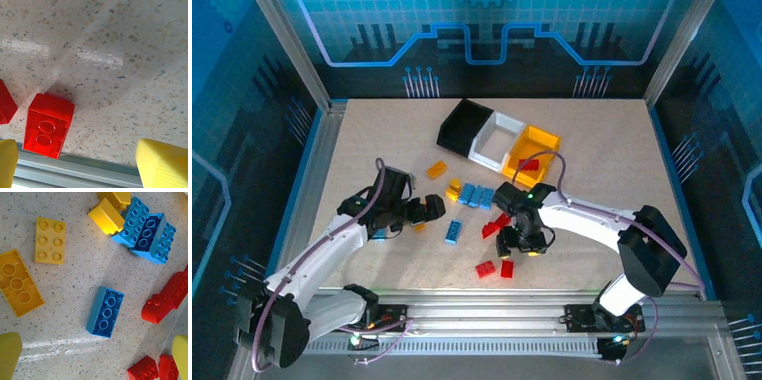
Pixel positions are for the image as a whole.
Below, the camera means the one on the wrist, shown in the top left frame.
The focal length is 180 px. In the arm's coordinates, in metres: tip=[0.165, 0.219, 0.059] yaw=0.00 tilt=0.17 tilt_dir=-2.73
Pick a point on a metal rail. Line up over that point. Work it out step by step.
Metal rail: at (77, 163)
Going straight down, the gripper lands at: (85, 94)
Error right in the image ≈ -0.007 m
Error up in the image ≈ -0.093 m
Image right, in the arm's axes = (cos(yaw), sin(yaw)) = (cos(0.00), sin(0.00)) = (1.000, 0.000)
Image up, in the arm's axes = (-sin(yaw), cos(yaw)) = (0.000, 1.000)
Move = error right × image right + error up × image up = -0.007 × (1.000, 0.000) + (-0.093) × (0.000, 1.000) = (-0.007, -0.093) m
Target = tip + move = (0.165, 0.219) + (-0.007, -0.093) = (0.158, 0.126) m
Length of the move = √((-0.007)² + (-0.093)²) = 0.093 m
Lined up before the move (within 0.02 m)? 0.093 ≥ 0.02, so no
